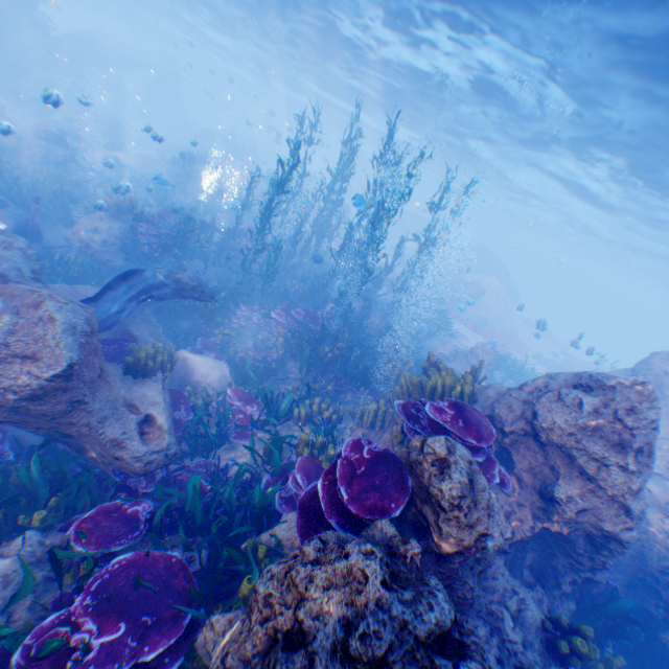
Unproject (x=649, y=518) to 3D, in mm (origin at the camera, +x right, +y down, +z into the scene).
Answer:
(7409, 4337, 7863)

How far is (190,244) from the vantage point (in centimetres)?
1357

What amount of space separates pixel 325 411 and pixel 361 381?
2.84 m

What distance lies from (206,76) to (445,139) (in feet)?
198

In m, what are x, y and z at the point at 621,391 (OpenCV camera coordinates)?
(4.70, 0.93, 5.48)

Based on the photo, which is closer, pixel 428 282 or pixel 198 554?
pixel 198 554

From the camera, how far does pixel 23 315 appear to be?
4.81 meters

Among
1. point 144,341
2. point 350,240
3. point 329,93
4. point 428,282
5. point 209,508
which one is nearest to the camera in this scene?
point 209,508

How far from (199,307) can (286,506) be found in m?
8.92

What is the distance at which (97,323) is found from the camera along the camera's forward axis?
5660 millimetres

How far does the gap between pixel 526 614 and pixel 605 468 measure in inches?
97.0

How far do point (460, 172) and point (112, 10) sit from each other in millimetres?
52117

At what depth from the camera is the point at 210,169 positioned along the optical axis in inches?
951

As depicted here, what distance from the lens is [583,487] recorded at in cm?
548

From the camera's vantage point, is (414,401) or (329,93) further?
(329,93)

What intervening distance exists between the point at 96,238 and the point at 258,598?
488 inches

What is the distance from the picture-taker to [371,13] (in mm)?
15523

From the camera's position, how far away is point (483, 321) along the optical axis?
99.0 ft

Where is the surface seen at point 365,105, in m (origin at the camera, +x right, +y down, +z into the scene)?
(2.87, -21.32, 31.08)

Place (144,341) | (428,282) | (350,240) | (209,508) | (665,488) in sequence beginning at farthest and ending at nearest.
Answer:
(428,282) > (350,240) > (665,488) > (144,341) > (209,508)

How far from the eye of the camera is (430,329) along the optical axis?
755 inches

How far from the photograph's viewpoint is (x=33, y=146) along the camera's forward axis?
54.4 feet
